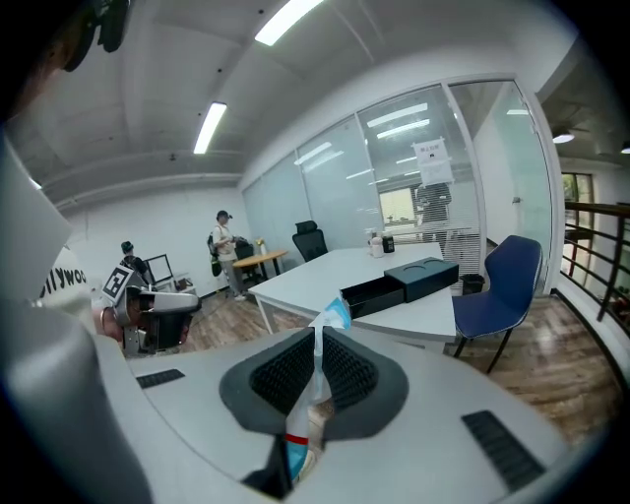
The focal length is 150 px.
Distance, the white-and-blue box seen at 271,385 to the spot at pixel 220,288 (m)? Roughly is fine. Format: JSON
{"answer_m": null}

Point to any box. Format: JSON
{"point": [401, 277]}

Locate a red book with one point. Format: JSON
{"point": null}

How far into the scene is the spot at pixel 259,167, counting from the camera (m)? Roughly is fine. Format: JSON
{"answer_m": 2.8}

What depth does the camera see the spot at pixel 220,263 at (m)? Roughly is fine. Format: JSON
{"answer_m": 2.3}

